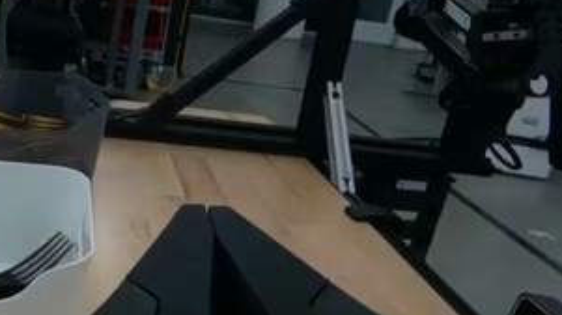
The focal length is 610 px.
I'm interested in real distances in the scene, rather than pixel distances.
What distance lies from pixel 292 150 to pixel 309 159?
26mm

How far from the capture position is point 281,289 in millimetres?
75

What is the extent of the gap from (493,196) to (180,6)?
226.8 cm

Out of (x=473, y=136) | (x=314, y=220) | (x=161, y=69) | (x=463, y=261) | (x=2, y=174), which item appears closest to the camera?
(x=2, y=174)

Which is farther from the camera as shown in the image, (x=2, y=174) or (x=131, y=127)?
(x=131, y=127)

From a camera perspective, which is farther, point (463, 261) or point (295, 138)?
point (463, 261)

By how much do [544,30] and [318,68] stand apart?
0.302 metres

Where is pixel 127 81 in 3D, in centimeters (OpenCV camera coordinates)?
(-85.3, -42.7, 327.2)

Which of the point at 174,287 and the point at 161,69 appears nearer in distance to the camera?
the point at 174,287

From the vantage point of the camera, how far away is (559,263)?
299.1 centimetres

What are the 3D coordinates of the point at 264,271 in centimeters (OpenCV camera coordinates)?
(-0.3, 1.5, 8.0)

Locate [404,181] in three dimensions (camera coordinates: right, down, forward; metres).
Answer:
(0.164, 0.033, 0.890)

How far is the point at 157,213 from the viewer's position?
571 millimetres

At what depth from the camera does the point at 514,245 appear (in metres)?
3.105

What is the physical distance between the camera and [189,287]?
0.073 m

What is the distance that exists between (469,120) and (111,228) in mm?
570

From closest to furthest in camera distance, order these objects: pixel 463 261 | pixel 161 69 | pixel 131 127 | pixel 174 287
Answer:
pixel 174 287 < pixel 131 127 < pixel 463 261 < pixel 161 69

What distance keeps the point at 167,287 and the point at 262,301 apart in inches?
0.45

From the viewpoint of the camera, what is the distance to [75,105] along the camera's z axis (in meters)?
0.645

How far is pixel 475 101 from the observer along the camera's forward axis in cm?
89.6

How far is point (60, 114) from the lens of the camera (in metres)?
0.643

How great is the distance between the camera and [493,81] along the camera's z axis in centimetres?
87.8

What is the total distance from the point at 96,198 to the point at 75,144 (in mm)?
58
